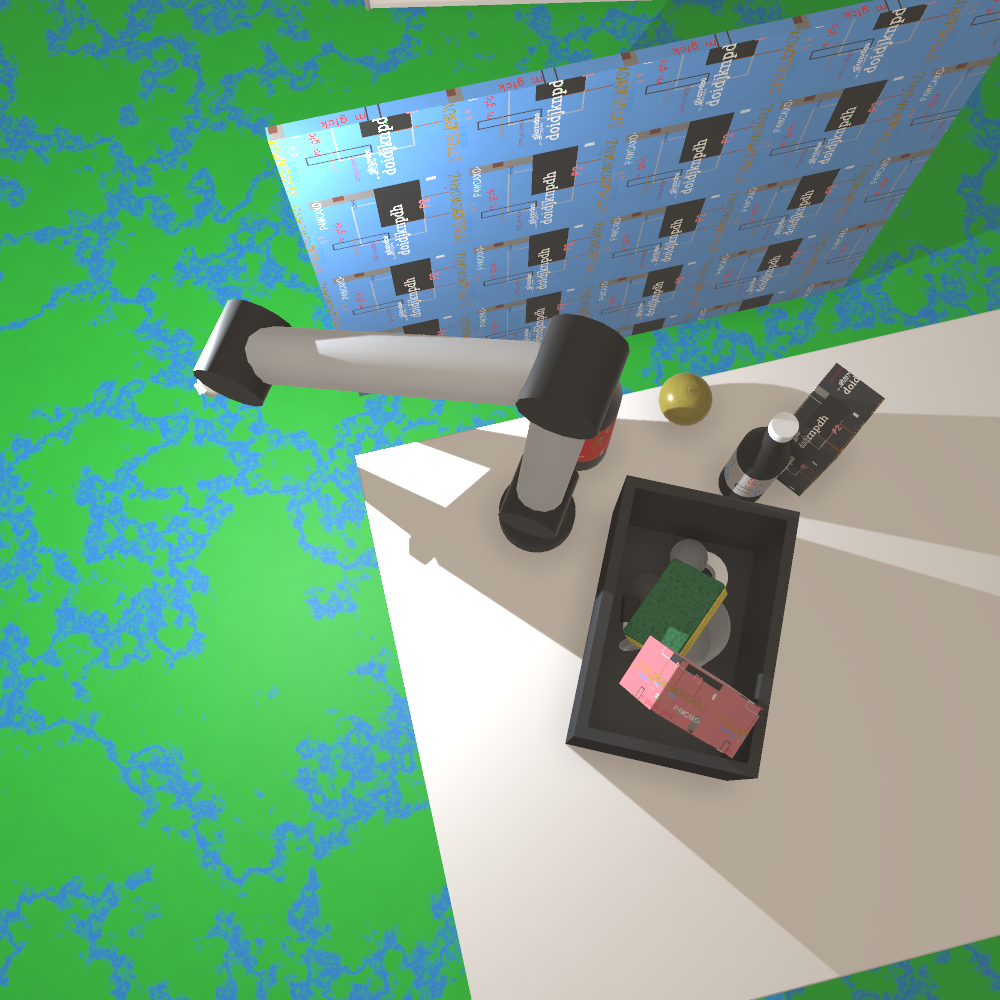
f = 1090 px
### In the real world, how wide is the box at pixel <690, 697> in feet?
0.2 ft

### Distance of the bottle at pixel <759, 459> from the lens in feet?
4.2 ft

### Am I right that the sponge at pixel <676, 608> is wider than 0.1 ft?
yes

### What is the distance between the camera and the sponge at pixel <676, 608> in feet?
4.0 ft

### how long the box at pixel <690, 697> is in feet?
0.5 ft

